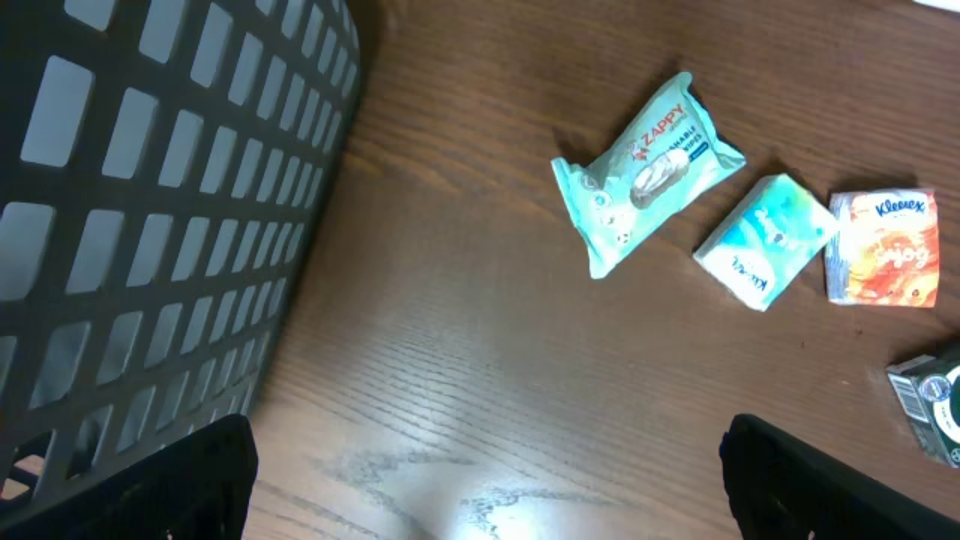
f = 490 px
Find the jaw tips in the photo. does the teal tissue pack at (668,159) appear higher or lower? Higher.
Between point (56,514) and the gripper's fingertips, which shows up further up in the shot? The gripper's fingertips.
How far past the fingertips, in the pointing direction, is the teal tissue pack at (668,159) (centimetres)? 22.5 cm.
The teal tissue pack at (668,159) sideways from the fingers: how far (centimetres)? Right 11.3 cm.
